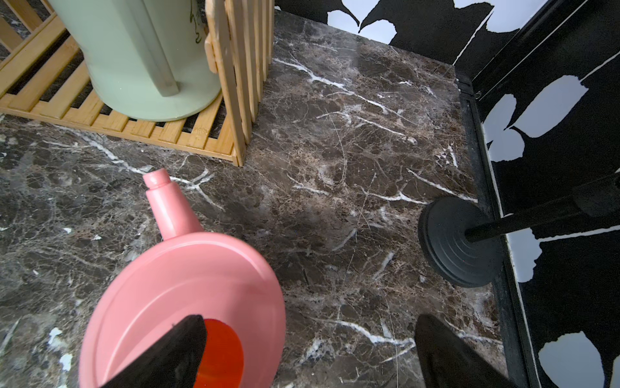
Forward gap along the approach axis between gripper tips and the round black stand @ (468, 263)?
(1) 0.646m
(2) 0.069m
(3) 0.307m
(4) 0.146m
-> (4) 0.146m
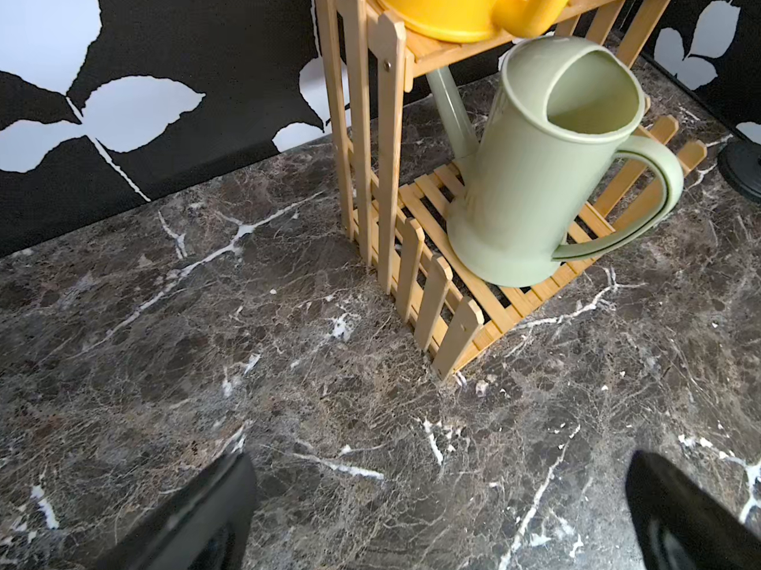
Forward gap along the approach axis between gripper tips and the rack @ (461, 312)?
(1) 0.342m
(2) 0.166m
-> (2) 0.166m
